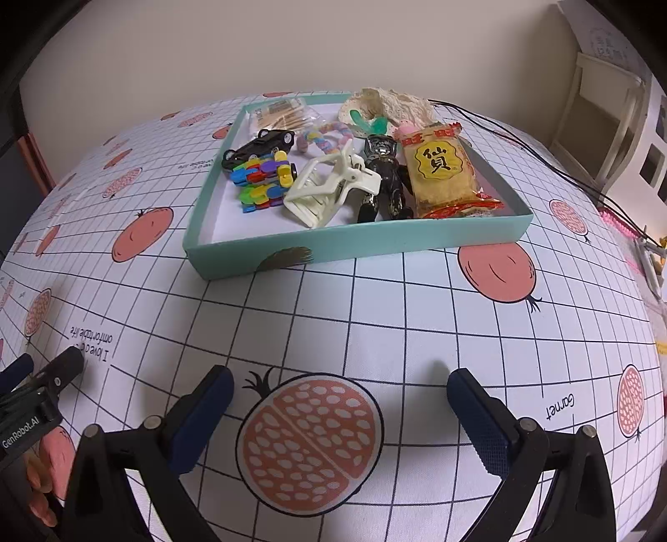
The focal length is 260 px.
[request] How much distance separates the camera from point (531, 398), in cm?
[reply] About 10.4 centimeters.
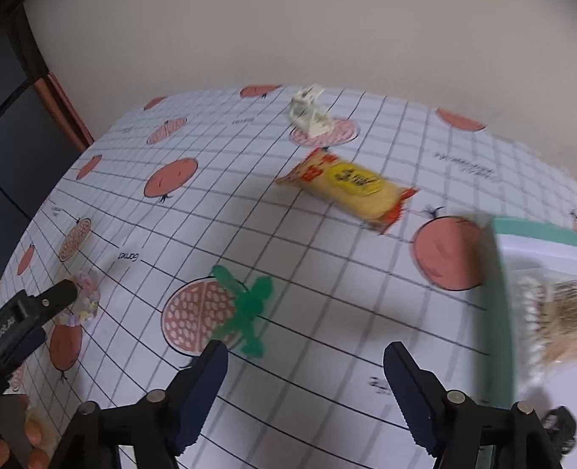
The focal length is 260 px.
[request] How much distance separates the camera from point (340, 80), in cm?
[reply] About 34.1 centimeters.
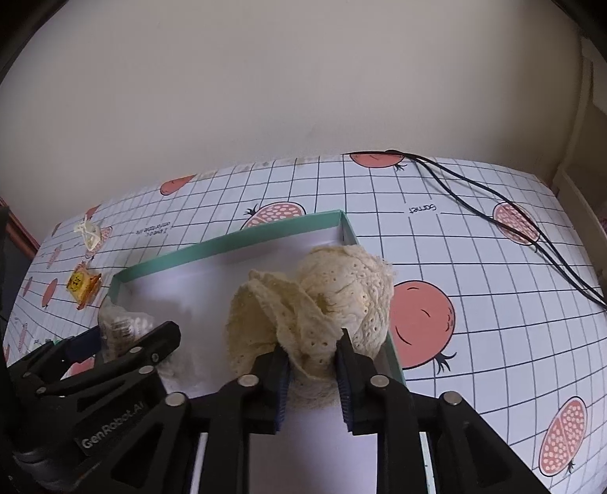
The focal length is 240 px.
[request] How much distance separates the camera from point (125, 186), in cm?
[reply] About 42.9 centimeters.
